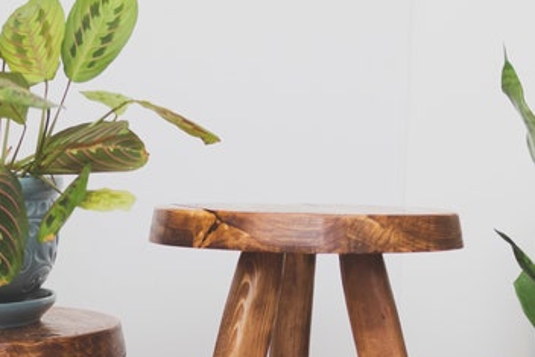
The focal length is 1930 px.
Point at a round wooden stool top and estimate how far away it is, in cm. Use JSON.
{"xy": [306, 230], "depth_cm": 171.4}
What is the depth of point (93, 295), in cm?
220.3
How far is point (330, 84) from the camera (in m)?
2.128
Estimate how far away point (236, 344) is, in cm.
178.3
